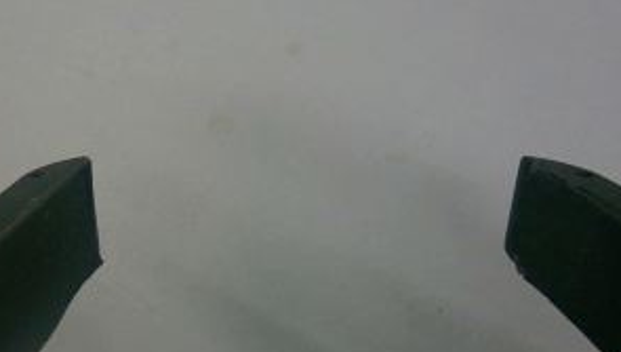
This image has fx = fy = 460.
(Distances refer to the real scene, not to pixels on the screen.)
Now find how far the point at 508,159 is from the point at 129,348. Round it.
~5 inches

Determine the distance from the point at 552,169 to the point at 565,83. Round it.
~4 inches

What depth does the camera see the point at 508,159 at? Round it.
~6 inches

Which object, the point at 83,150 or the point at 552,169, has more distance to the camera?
The point at 83,150

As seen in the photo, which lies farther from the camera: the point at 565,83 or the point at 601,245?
The point at 565,83

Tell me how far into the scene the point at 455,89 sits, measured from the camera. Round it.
~7 inches

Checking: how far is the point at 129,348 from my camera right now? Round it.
~5 inches

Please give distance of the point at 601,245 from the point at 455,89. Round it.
~4 inches

